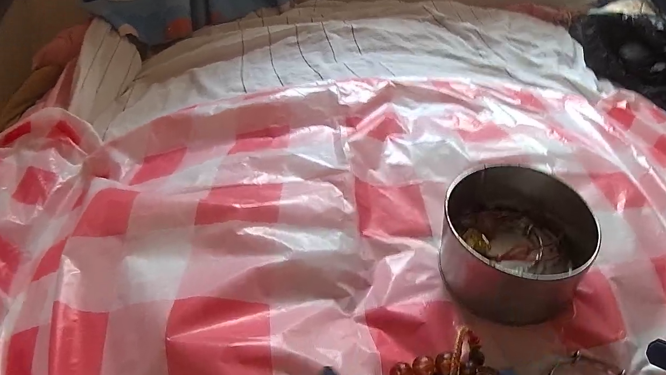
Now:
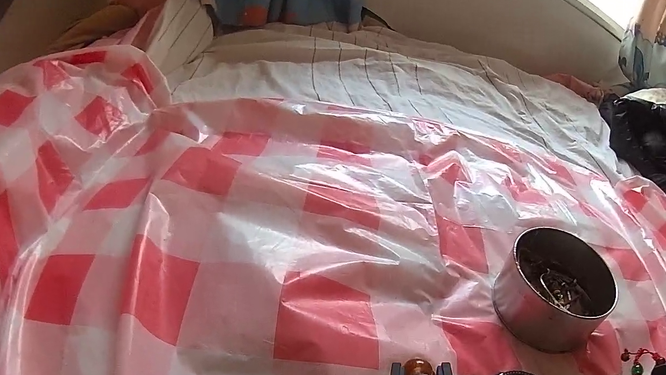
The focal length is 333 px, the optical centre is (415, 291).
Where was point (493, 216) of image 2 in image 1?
[435, 165]
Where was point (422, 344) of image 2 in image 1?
[332, 352]
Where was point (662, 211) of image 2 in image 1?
[654, 125]
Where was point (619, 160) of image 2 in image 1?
[599, 79]
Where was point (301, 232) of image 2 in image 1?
[195, 250]
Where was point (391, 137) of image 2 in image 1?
[311, 108]
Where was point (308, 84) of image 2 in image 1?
[237, 78]
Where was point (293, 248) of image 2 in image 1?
[186, 271]
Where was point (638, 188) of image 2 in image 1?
[622, 104]
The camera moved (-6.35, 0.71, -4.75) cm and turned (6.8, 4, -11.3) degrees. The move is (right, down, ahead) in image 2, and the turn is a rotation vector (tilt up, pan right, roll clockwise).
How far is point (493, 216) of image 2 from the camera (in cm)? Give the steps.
In image 1: (435, 165)
Lens distortion: small
Corrected for the turn = (435, 165) rotated by (-6.8, -4, 11.3) degrees = (431, 212)
Disparity in x = 431 - 493 = -62 px
Pixels from centre = 431 - 415 = 16 px
Depth = (focal length × move right - pixels from centre × move ahead) / disparity = (333 × (-6.35) - 16 × (-4.75)) / (-62) = (-2114.55 - (-76)) / (-62) = -2038.55 / (-62) = 32.9 cm
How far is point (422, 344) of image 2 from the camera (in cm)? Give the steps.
In image 1: (332, 352)
Lens distortion: small
Corrected for the turn = (332, 352) rotated by (-6.8, -4, 11.3) degrees = (289, 375)
Disparity in x = 289 - 422 = -133 px
Pixels from centre = 289 - 415 = -126 px
Depth = (focal length × move right - pixels from centre × move ahead) / disparity = (333 × (-6.35) - (-126) × (-4.75)) / (-133) = (-2114.55 - 598.5) / (-133) = -2713.05 / (-133) = 20.4 cm
